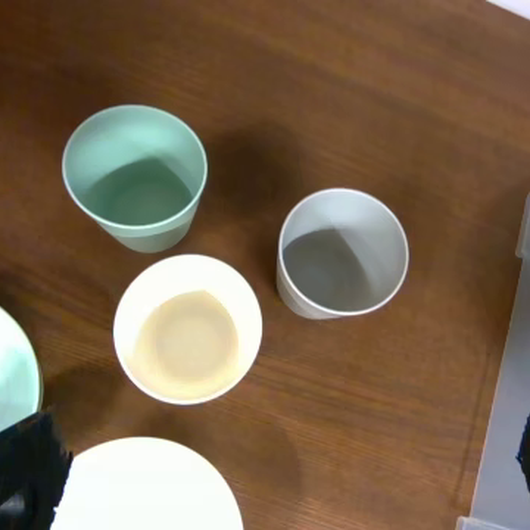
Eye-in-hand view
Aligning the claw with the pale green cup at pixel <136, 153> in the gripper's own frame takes 0.106 m left and 0.001 m up.
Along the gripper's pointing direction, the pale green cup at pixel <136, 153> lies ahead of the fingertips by 0.243 m.
